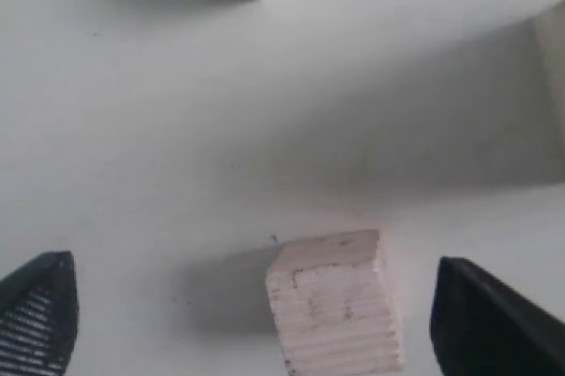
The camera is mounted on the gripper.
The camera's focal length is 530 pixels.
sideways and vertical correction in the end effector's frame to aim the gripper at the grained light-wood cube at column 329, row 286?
right: 29 mm and down: 57 mm

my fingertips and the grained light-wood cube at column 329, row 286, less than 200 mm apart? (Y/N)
Y

